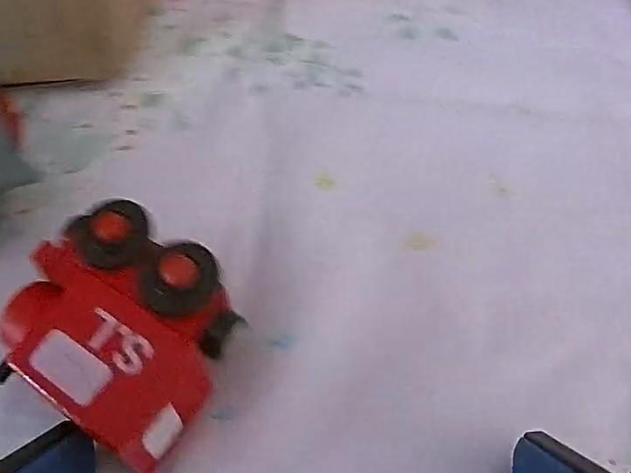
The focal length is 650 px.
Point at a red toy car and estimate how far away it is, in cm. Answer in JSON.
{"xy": [122, 319], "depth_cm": 13.4}
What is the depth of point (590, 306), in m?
0.174
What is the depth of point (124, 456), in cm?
12.7
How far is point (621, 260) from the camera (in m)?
0.183
